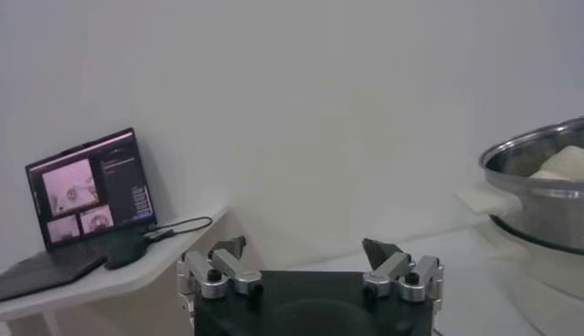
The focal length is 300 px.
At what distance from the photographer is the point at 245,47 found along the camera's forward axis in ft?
2.289

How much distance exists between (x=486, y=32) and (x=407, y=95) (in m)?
0.193

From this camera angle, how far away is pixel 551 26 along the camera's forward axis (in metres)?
0.583

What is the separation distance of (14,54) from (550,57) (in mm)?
1283

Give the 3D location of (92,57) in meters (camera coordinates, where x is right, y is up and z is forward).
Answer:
(-0.517, 0.289, 0.765)

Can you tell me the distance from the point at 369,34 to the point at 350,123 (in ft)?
0.641

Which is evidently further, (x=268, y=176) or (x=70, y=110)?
(x=70, y=110)

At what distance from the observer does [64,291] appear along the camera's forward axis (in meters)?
0.482

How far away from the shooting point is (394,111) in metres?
0.668

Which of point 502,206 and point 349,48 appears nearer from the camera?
point 502,206

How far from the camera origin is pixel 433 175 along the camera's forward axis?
0.677 metres

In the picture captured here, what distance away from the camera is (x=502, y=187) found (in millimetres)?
338

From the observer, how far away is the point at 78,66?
776 mm

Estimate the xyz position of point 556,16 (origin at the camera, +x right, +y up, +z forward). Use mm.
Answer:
(509, 295, 577)

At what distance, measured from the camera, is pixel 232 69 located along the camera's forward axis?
712 millimetres

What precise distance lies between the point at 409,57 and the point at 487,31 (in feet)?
0.516

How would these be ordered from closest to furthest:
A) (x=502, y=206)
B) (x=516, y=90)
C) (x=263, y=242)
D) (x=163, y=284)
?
(x=502, y=206) → (x=516, y=90) → (x=263, y=242) → (x=163, y=284)

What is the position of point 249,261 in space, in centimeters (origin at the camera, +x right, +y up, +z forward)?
(-11.5, -24.2, 78.9)

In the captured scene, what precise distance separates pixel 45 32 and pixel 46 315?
31.40 inches

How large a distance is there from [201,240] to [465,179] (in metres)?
0.667

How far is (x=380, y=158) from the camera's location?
69.0cm

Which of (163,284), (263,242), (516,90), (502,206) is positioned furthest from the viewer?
(163,284)

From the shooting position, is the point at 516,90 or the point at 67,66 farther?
the point at 67,66
